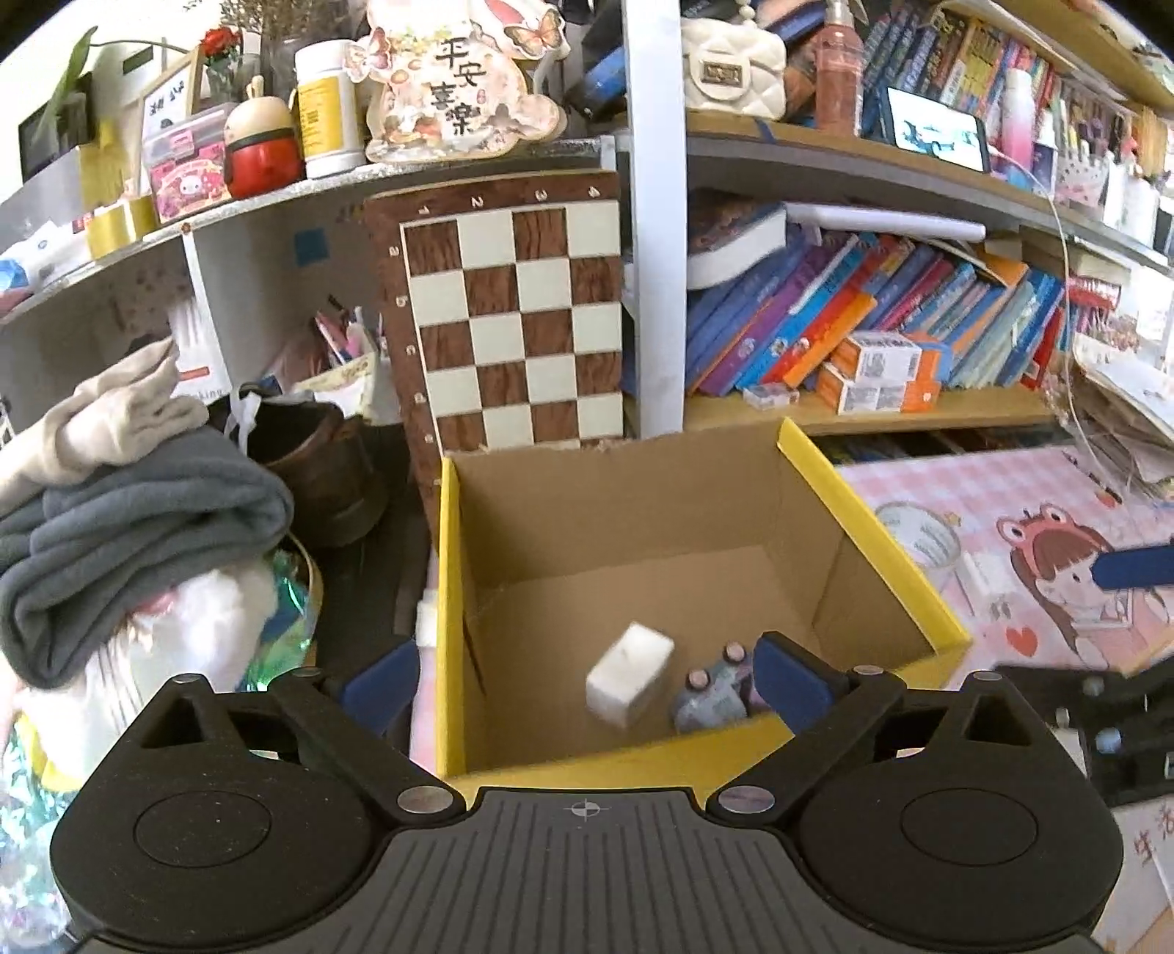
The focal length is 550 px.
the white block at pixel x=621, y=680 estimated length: 6.0 cm
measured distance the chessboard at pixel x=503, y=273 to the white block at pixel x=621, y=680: 23.8 cm
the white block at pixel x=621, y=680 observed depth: 29.0 cm
